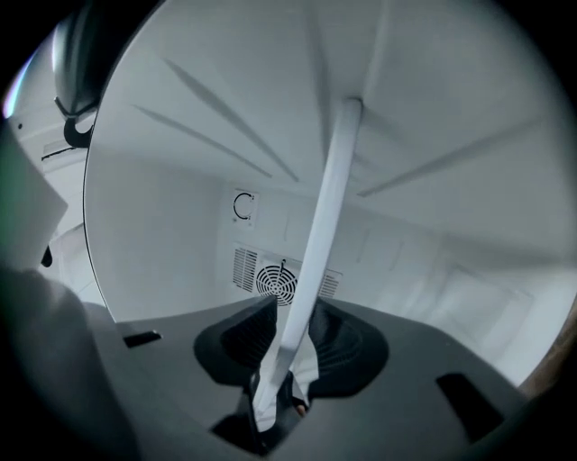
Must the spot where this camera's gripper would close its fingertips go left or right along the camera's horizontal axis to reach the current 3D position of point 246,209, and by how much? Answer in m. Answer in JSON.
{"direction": "left", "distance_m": 0.076}

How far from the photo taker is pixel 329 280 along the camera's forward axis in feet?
0.757

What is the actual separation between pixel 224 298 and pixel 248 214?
21.9 cm

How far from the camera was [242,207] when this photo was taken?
0.825ft

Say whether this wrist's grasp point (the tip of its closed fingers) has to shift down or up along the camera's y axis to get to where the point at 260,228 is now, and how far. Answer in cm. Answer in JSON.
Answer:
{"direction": "up", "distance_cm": 5.7}

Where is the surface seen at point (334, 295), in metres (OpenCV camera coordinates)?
(0.081, 0.121, 0.231)

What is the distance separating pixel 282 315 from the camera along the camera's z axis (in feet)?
0.828

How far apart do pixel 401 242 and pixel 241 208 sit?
11.69 inches

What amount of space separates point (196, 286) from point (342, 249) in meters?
0.301

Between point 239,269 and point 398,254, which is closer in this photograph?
point 398,254

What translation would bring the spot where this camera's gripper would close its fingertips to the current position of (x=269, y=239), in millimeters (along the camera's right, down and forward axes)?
(-31, -37, 137)

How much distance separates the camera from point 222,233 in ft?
0.895

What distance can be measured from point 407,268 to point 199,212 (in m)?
0.394

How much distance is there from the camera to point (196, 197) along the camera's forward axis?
21.5 centimetres

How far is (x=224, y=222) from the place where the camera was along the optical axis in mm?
268

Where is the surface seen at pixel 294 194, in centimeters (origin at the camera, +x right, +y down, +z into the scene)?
(0.7, -6.0, 22.0)

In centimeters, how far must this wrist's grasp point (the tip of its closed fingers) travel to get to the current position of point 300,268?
12.8

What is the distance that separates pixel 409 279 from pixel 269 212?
11.28 inches

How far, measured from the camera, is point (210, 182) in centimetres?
22.6

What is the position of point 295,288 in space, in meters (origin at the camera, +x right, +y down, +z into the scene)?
(0.009, 0.105, 0.234)

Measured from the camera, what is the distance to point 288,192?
0.221m

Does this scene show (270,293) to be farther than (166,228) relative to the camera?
Yes

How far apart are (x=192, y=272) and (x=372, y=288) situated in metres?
0.346

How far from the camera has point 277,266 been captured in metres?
0.244
